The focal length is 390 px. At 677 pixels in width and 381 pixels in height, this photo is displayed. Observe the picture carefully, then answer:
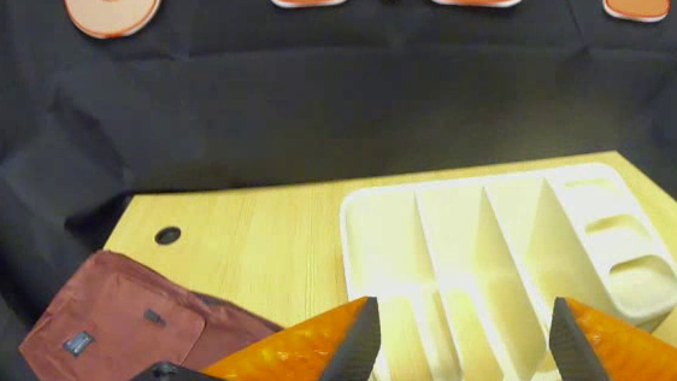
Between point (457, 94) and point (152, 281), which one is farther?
point (457, 94)

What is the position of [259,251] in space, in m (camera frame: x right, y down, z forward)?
(-0.138, 0.116, 0.642)

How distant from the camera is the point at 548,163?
0.699 m

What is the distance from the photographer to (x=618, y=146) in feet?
2.180

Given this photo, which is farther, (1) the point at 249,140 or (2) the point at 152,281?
(1) the point at 249,140

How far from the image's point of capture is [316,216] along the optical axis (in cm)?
70.0

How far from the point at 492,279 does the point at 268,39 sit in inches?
20.17

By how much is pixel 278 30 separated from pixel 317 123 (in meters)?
0.198

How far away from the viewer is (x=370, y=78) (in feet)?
1.916

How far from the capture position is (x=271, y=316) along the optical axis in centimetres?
52.6

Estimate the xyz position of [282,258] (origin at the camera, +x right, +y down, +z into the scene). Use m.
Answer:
(-0.096, 0.125, 0.623)

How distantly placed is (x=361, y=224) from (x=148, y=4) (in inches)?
19.47

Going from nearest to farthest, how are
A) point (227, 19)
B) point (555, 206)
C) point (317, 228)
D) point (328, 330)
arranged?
point (328, 330)
point (555, 206)
point (227, 19)
point (317, 228)

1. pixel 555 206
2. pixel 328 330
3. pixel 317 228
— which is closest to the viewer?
pixel 328 330

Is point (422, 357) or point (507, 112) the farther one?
point (507, 112)

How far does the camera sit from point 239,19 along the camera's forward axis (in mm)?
508

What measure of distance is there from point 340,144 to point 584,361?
0.633m

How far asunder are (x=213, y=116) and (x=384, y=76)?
30.7cm

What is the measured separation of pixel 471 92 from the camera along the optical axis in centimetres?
59.3

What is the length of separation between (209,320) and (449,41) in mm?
562

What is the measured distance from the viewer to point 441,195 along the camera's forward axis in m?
0.447

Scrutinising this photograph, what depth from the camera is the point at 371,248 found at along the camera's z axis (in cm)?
48.8

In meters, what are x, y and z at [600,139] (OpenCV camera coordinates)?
(0.534, -0.115, 0.652)
